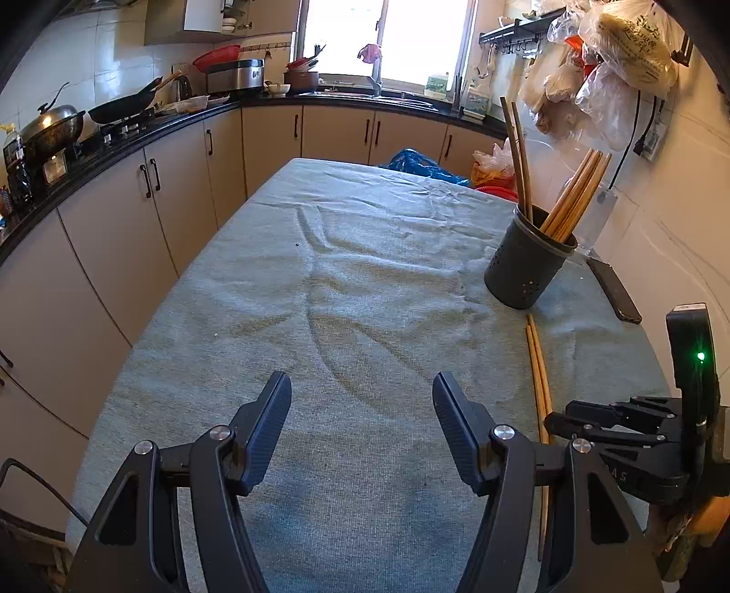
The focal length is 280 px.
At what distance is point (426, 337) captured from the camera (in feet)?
0.819

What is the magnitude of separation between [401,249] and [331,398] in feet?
0.692

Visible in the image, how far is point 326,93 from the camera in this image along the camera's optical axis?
1.313 m

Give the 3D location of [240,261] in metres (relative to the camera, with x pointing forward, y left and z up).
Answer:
(0.286, 0.135, 0.047)

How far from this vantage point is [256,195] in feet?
1.306

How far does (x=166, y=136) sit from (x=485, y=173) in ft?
4.339

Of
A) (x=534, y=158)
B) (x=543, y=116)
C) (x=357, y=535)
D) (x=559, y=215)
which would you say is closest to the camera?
(x=357, y=535)

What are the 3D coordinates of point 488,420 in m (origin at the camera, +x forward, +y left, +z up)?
(0.082, -0.043, -0.039)

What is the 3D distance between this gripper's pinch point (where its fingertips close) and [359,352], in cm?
9.7

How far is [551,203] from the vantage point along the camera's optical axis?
2.688 ft

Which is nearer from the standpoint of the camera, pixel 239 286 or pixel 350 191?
pixel 239 286

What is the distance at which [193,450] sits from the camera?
0.063m

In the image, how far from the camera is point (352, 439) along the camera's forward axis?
0.177m

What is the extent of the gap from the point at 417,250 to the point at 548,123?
980 millimetres

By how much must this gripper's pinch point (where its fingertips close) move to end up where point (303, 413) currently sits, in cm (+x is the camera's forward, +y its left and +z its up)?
(5.5, 4.2, -4.2)

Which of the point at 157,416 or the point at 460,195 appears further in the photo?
the point at 460,195

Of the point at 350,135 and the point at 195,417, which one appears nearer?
the point at 195,417

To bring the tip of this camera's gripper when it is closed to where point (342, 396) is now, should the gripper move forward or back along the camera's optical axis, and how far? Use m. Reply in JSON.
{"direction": "forward", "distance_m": 0.068}

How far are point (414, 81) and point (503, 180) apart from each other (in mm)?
1044

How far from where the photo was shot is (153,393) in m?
0.166

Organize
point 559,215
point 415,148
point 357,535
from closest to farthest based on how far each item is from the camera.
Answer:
1. point 357,535
2. point 559,215
3. point 415,148

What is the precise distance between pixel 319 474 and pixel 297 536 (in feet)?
0.151

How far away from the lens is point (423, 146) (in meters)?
1.248

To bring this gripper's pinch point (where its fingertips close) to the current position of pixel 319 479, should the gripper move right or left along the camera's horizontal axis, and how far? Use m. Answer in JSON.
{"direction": "left", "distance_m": 0.028}

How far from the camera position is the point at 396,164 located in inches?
35.16

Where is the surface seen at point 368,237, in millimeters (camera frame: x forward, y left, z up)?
(348, -7, 84)

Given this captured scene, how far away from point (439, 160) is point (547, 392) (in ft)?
4.530
